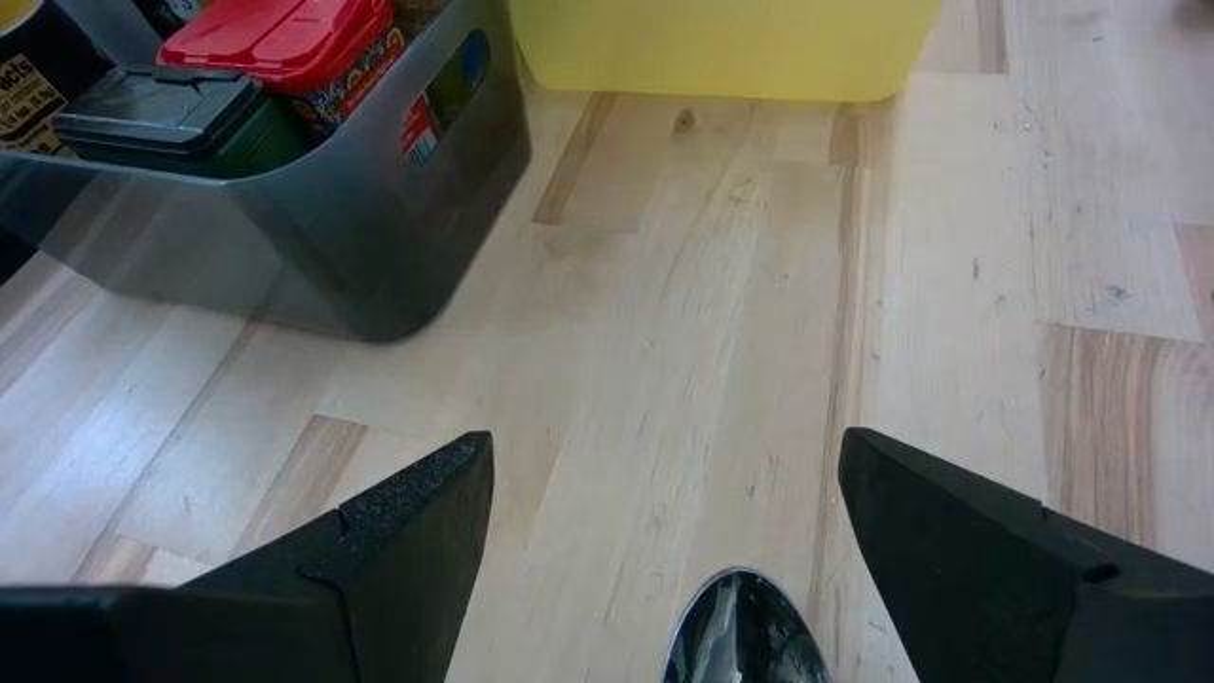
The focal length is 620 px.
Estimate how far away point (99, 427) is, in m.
0.214
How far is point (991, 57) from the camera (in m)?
0.259
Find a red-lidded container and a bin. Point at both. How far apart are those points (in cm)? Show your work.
Red-lidded container: pixel (317, 46), depth ≈ 17.1 cm
Bin: pixel (327, 245), depth ≈ 17.9 cm
Offset in the image plane ≈ 5.5 cm
Depth offset = 17.9 − 17.1 = 0.8 cm
Straight-line distance = √(offset in the image plane² + depth offset²) = √(5.5² + 0.8²) = 5.6 cm
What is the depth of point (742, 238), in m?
0.222
